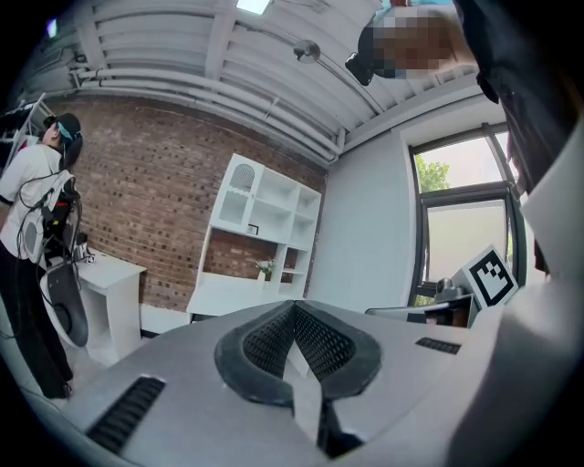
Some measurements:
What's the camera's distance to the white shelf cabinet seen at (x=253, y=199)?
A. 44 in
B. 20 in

A.

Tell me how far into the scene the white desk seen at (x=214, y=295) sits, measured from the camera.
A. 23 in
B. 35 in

B.

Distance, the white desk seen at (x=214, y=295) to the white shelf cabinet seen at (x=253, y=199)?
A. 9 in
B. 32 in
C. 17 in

B.

